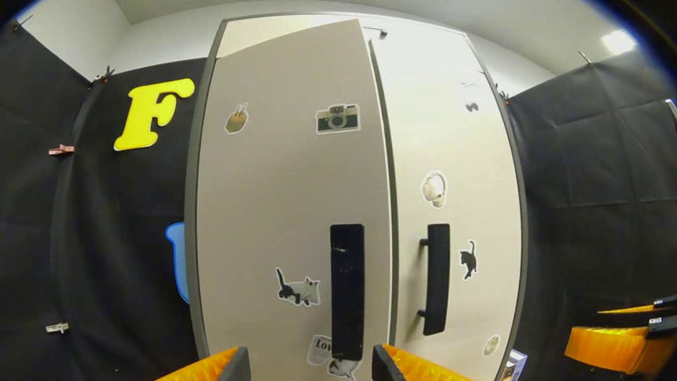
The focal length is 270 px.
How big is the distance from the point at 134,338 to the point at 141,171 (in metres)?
0.64

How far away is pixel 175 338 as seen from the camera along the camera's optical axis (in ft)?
1.92

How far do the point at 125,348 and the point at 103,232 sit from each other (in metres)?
0.47

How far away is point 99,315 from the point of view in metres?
0.50

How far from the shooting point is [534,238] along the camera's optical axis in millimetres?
547

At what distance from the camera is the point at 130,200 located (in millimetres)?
643

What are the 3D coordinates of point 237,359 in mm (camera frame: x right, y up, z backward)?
(-53, -103, -106)

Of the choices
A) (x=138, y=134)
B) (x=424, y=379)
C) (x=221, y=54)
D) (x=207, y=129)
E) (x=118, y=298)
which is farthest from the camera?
(x=138, y=134)

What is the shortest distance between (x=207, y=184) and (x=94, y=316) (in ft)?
2.68

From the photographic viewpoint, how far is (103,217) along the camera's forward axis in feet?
1.96

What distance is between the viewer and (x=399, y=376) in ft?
0.30

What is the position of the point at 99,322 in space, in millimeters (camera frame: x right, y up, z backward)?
(-801, -472, -494)

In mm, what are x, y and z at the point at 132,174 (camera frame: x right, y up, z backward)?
(-656, 88, -661)

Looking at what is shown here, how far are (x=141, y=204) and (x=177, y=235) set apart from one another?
0.565ft

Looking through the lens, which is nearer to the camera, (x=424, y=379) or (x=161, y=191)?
(x=424, y=379)

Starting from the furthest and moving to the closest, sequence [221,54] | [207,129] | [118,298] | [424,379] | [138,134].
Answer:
[138,134] > [118,298] > [221,54] > [207,129] > [424,379]

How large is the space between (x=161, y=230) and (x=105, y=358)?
620 mm

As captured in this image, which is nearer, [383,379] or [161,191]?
[383,379]

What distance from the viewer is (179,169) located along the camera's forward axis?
0.71m

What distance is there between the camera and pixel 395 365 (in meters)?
0.10

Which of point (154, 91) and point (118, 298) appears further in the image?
point (154, 91)

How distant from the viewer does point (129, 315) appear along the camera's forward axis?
0.55 metres

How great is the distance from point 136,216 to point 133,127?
14.39 inches
